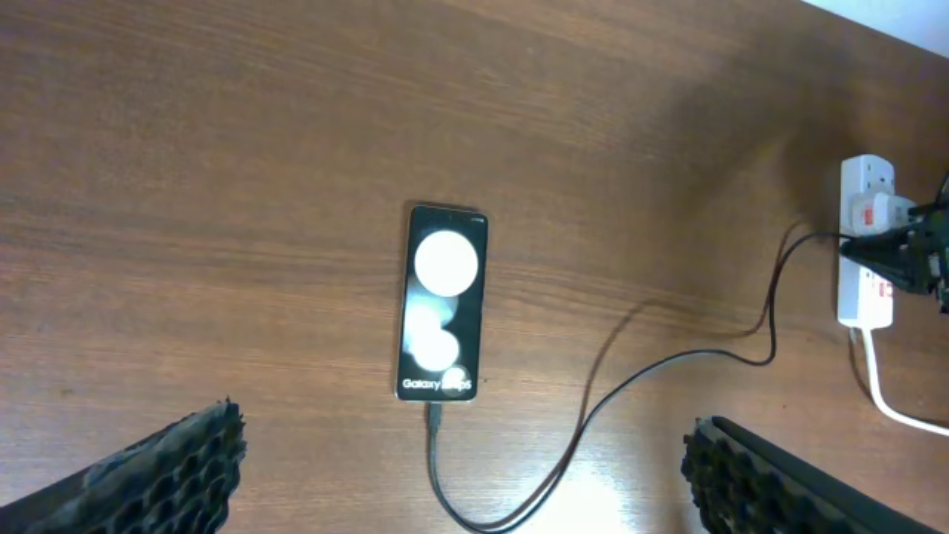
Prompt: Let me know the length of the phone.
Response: approx. 6.6 in

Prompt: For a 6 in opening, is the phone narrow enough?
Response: yes

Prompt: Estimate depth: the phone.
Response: approx. 16.5 in

